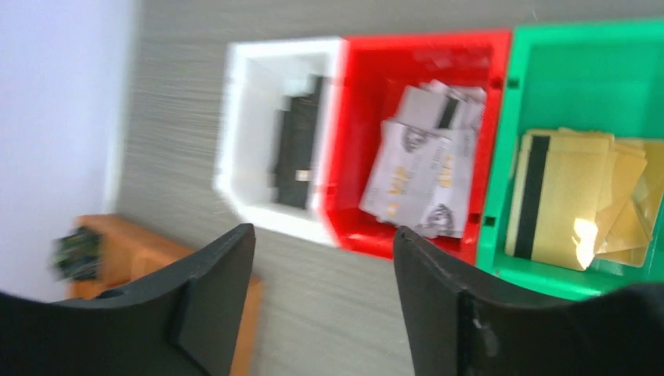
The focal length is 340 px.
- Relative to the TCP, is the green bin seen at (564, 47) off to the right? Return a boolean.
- True
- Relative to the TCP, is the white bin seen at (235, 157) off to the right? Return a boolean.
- False
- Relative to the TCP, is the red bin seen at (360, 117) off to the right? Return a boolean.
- True
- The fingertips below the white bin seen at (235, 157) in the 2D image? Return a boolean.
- True
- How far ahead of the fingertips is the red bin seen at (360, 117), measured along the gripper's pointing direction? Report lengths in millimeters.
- 156 mm
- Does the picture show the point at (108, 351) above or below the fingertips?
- Below
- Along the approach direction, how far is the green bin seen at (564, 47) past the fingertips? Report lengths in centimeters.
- 12.1 cm
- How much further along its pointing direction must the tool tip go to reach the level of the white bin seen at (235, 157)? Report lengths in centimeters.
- 16.1 cm
